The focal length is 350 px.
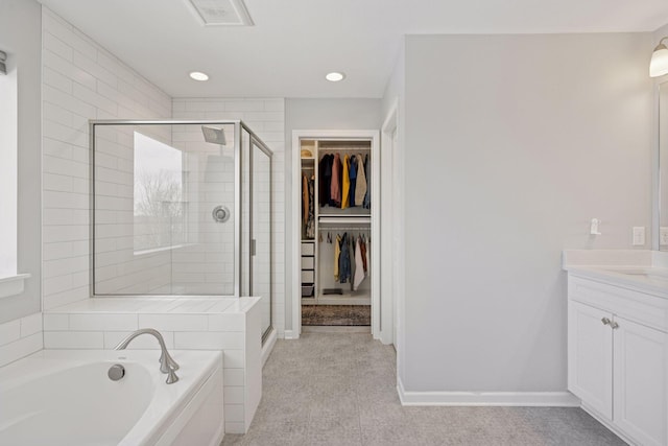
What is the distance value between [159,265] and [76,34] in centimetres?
155

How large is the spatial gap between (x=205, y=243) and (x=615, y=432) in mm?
2703

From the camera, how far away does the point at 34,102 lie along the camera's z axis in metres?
1.90

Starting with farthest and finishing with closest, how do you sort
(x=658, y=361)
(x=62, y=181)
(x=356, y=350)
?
(x=356, y=350) → (x=62, y=181) → (x=658, y=361)

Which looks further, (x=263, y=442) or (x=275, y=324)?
(x=275, y=324)

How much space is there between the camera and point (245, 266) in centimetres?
254

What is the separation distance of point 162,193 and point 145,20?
3.51ft

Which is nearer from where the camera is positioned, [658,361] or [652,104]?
[658,361]

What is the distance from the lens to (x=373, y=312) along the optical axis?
3510mm

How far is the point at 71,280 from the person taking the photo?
85.2 inches

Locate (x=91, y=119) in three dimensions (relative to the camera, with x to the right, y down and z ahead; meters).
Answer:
(-1.60, -0.68, 2.32)

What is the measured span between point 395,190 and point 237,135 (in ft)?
5.07

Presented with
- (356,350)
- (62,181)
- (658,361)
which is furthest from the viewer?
(356,350)

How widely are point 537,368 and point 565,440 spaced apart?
43 cm

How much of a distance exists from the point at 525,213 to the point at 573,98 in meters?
0.79

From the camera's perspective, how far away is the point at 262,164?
3080 mm

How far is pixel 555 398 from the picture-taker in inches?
88.4

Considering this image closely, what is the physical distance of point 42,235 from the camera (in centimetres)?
195

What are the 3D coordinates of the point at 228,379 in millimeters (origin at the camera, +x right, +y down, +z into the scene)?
(-587, 868, 1946)

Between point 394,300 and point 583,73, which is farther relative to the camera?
point 394,300

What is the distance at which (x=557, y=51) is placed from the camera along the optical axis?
7.35 feet

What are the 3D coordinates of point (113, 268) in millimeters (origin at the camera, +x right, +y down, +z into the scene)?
(-1503, 313, 2391)

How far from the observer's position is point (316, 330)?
3.73m
